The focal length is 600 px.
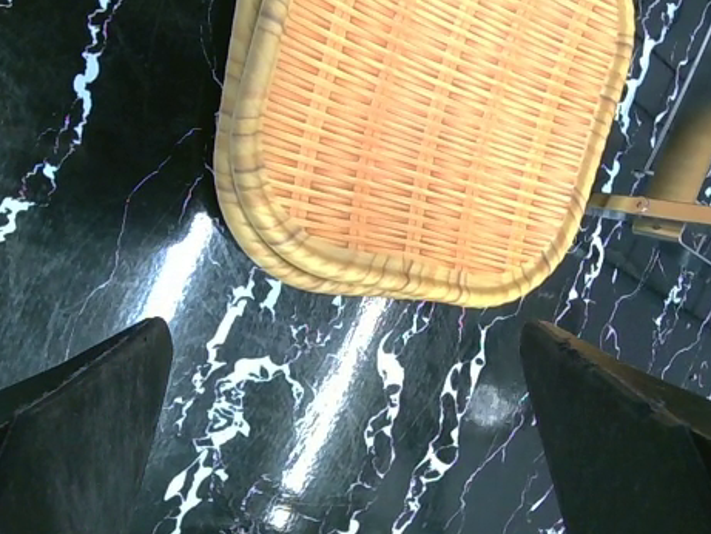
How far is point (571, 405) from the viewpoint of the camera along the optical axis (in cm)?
11.6

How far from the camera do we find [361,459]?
0.347m

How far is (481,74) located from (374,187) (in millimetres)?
82

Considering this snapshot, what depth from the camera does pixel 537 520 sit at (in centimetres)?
43.1

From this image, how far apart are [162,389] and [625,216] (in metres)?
0.274

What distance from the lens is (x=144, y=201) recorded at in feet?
0.857

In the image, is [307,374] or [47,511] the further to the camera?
[307,374]

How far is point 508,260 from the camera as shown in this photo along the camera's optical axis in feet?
1.051

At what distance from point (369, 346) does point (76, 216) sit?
0.532 ft

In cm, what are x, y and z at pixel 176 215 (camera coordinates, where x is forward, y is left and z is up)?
(26.9, 8.0, 2.3)

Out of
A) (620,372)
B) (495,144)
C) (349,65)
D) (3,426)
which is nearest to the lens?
(3,426)

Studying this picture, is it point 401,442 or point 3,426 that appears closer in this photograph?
point 3,426

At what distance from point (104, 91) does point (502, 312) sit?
252 mm

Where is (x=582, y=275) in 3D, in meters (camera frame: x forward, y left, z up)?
(0.397, -0.150, -0.005)

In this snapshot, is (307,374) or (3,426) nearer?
(3,426)

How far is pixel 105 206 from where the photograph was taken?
0.254m

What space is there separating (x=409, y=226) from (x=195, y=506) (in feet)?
0.582

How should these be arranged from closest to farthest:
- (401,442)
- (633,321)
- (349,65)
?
1. (349,65)
2. (401,442)
3. (633,321)

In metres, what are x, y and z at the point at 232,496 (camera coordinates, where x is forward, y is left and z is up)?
(0.313, 0.064, -0.119)

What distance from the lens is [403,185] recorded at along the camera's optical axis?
0.950 feet

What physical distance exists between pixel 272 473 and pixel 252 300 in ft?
0.319

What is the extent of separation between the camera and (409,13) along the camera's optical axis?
0.272 m

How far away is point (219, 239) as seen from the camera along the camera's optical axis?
0.920ft
